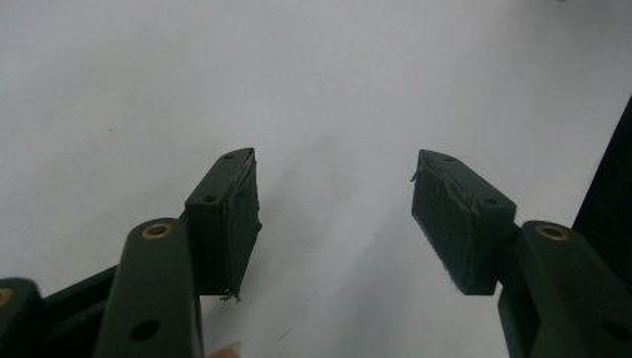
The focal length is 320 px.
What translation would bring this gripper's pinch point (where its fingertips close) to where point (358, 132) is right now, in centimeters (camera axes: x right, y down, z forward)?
(1.5, -1.8, 4.6)

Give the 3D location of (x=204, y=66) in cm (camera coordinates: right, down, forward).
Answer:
(-5.0, -5.1, 14.5)

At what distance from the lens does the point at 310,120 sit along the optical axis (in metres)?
0.15

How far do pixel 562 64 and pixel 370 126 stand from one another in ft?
0.47

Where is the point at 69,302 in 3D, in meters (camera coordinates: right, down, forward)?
(-0.050, 0.025, 0.065)

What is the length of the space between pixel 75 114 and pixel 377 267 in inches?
5.41

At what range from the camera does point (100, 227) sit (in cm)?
11.8

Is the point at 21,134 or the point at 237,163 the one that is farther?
the point at 21,134

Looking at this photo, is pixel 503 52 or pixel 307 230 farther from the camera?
pixel 503 52

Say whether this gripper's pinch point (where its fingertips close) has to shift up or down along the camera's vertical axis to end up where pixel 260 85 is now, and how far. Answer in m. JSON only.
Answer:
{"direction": "up", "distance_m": 0.038}

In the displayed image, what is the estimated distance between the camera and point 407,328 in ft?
0.43

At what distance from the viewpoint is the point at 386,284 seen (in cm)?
13.6

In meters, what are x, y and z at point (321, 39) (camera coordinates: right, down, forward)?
(0.003, -0.071, 0.164)

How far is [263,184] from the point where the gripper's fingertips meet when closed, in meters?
0.04

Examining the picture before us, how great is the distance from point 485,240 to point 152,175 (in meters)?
0.12

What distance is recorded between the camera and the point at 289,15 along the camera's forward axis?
0.537ft

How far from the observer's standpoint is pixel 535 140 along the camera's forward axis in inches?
7.00

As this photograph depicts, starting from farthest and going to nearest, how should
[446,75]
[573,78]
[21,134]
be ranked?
[573,78], [446,75], [21,134]

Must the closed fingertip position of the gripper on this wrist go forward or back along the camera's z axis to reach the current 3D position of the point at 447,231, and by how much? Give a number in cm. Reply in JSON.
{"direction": "back", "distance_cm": 1.8}

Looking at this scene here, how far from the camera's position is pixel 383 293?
0.441 ft

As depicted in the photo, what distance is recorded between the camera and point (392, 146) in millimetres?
156

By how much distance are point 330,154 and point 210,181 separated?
0.239 ft

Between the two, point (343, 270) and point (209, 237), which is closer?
point (209, 237)

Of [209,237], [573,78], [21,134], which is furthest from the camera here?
[573,78]

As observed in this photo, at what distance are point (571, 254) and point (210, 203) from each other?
0.08m

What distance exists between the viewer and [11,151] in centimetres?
11.8

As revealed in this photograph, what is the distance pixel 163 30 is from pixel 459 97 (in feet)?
0.50
